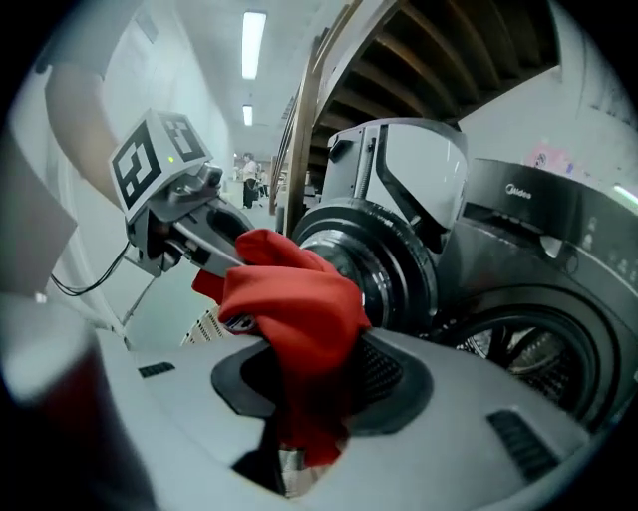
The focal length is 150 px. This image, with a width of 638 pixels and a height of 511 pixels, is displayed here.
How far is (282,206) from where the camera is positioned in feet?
5.72

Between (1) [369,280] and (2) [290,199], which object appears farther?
(2) [290,199]

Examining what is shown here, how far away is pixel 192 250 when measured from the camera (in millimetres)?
103

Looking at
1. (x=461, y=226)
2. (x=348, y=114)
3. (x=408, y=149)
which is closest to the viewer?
(x=461, y=226)

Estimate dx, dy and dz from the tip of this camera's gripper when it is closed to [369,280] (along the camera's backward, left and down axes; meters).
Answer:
(-0.181, -0.098, 0.003)

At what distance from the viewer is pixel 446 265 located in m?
0.27

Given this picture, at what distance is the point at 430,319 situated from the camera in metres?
0.25

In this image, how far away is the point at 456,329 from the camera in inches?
9.26

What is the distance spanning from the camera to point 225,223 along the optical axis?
15.9 cm

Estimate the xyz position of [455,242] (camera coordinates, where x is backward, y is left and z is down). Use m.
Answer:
(-0.246, -0.265, -0.021)

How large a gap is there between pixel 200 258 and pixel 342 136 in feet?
2.66

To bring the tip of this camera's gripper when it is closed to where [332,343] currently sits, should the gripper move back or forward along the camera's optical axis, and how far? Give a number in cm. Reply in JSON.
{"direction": "back", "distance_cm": 2.3}

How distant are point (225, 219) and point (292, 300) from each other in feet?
0.45

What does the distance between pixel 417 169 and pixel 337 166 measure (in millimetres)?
398

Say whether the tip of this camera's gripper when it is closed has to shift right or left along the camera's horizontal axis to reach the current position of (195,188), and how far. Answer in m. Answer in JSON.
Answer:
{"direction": "left", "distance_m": 0.111}

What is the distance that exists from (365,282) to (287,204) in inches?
53.99

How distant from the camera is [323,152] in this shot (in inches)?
63.35

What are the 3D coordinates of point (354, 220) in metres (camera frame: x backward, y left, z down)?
(-0.319, -0.068, -0.070)

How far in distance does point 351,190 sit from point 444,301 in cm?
55.0

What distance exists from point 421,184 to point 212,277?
0.59m

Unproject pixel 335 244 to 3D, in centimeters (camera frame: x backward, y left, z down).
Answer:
(-33.7, -2.8, -1.9)

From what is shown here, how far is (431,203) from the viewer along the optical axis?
43.1 cm

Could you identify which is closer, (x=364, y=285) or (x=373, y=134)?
(x=364, y=285)

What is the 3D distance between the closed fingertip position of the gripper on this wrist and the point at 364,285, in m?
0.20

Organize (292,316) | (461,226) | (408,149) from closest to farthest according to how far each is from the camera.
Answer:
1. (292,316)
2. (461,226)
3. (408,149)

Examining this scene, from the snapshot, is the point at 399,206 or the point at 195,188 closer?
the point at 195,188

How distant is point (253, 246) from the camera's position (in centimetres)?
12.4
